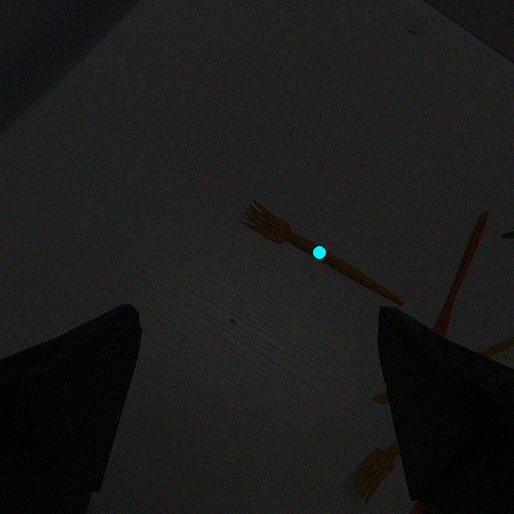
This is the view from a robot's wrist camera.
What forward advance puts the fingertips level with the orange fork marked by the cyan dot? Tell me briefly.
Approximately 0.191 m.
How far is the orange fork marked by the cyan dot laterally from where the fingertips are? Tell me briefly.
0.049 m right or so.
